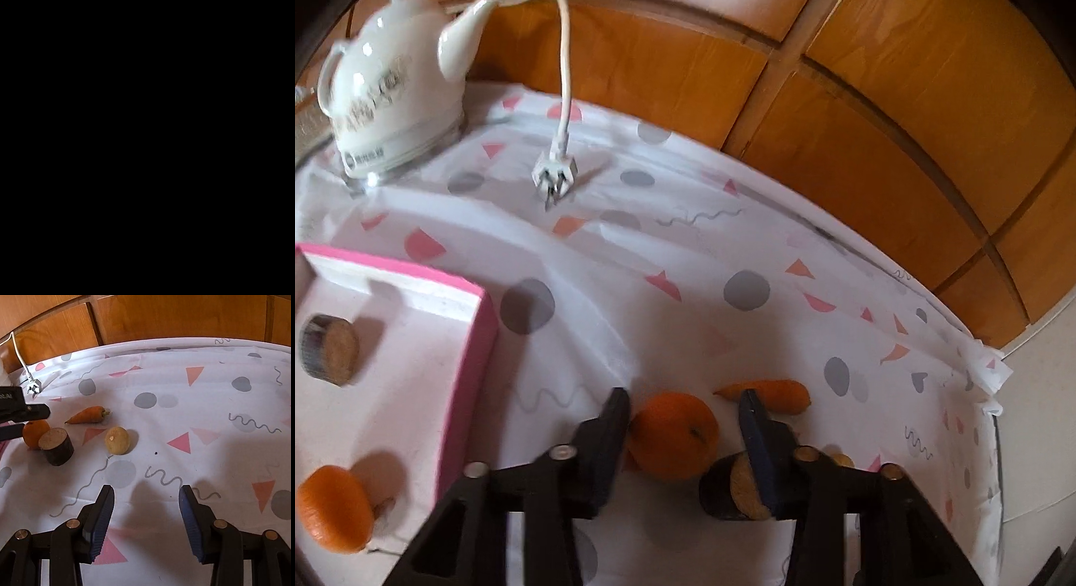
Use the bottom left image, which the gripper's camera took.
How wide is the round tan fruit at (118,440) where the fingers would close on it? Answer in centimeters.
2.6 cm or so.
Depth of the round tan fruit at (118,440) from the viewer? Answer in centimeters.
Close to 17.3 cm.
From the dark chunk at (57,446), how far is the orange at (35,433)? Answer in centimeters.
4.8 cm
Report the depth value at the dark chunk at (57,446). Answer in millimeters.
It's roughly 169 mm from the lens.
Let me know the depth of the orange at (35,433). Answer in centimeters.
About 18.7 cm.
